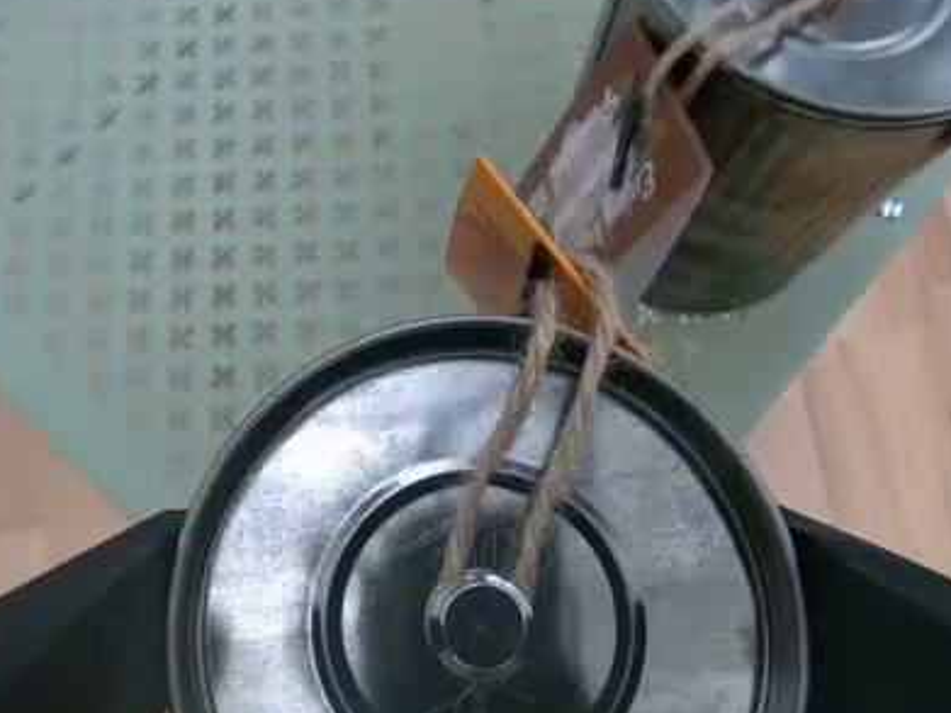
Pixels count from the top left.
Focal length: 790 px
**Question:** Does the tin can located at x=840, y=105 sit on the left-hand side of the gripper in this picture? (yes/no)
**Answer:** No

**Question:** How far away does the tin can located at x=840, y=105 sit from the point where this was shot? Answer in centimetres. Digits only.
**Answer:** 12.7

**Question:** Up or down in my own frame, to aim at the tin can located at x=840, y=105?
**Answer:** up

